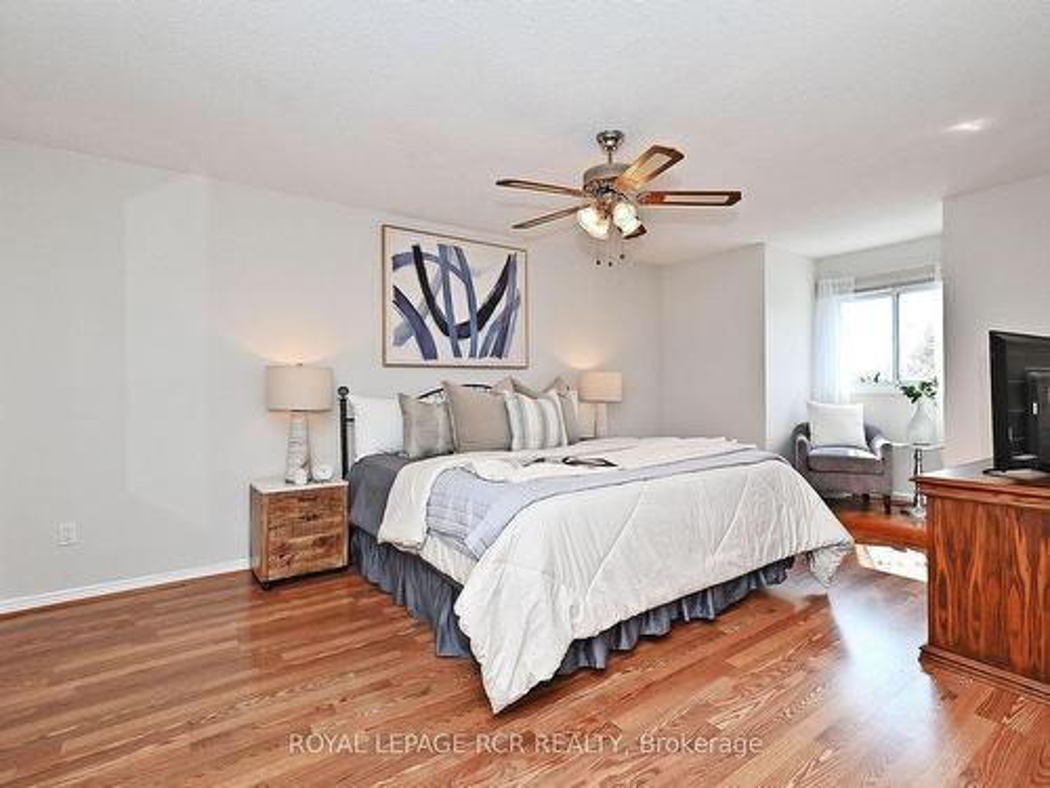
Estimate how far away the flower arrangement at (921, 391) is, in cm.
466.8
